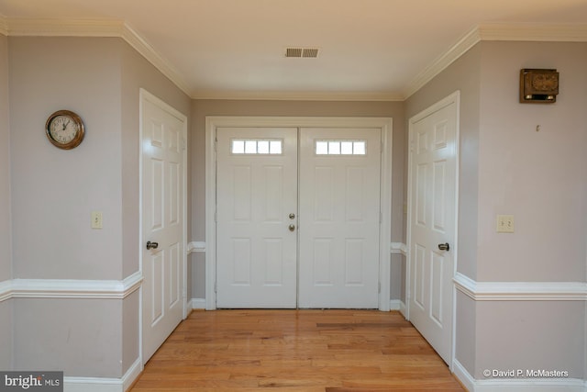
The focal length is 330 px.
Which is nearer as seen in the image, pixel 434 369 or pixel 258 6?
pixel 258 6

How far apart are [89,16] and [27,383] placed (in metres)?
2.32

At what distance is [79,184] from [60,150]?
0.25 m

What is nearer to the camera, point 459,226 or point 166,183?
point 459,226

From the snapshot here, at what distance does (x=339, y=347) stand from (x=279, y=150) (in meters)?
2.06

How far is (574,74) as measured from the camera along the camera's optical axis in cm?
214

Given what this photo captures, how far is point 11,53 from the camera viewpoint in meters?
2.11

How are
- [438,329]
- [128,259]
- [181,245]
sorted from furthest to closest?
1. [181,245]
2. [438,329]
3. [128,259]

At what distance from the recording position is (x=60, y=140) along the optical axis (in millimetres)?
2107

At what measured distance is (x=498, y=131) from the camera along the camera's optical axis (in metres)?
2.14

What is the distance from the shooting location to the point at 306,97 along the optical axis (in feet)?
11.8

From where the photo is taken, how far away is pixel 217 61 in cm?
273

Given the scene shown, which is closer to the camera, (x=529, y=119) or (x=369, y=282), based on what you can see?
(x=529, y=119)

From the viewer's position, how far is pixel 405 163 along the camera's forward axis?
11.7ft

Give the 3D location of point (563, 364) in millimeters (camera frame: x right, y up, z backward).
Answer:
(1764, -1096, -2184)

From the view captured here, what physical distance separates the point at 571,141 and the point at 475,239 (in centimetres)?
86

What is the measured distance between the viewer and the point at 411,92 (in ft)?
11.1

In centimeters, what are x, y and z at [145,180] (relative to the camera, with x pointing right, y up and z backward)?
(-110, 12, -247)

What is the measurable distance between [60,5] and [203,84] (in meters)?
1.48

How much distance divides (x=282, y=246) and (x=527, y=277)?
226 centimetres

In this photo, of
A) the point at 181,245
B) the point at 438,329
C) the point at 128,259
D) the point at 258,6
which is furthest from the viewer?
the point at 181,245

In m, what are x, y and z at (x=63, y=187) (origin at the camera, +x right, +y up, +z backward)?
(-1.47, 0.05, -2.14)

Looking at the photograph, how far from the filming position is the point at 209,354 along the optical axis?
8.96 feet
